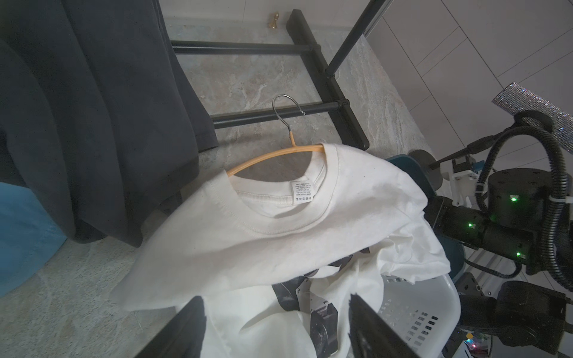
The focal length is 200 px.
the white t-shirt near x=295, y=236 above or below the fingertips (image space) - Above.
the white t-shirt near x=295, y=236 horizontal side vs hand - Right.
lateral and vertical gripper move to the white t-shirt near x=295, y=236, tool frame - 0.02 m right, 0.06 m down.
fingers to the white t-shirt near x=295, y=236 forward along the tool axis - 0.11 m.
